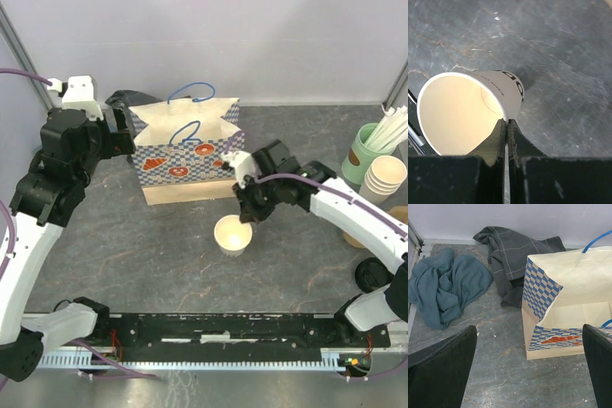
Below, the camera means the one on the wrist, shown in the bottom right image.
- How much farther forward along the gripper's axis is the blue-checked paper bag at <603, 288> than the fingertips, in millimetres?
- roughly 237 millimetres
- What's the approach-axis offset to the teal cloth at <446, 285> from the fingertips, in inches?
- roughly 10.7 inches
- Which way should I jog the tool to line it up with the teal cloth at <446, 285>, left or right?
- left
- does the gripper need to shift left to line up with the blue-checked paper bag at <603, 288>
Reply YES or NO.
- NO
